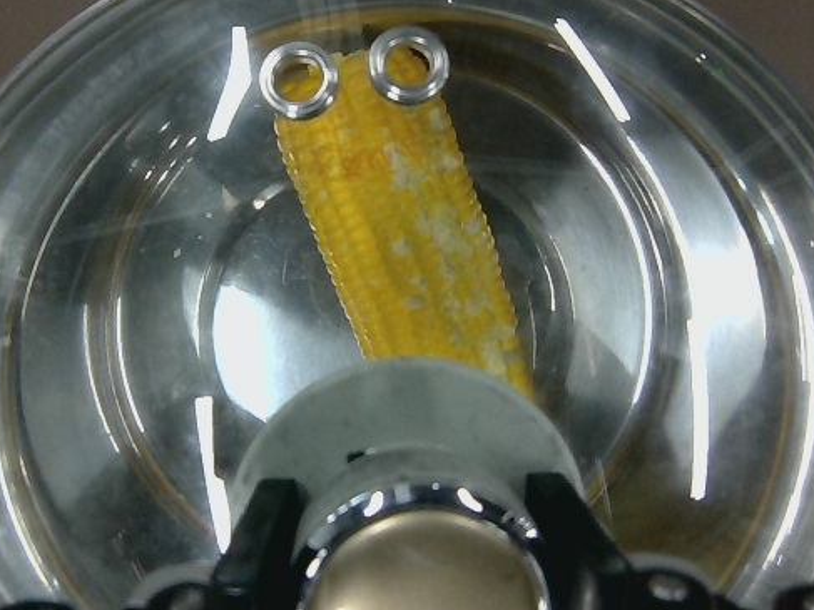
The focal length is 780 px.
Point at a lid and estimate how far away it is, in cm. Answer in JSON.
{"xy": [107, 298], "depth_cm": 25.0}
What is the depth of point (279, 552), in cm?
13.4
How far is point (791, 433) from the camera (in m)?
0.206
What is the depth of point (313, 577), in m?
0.129
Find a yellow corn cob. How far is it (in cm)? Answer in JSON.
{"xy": [378, 176], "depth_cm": 21.8}
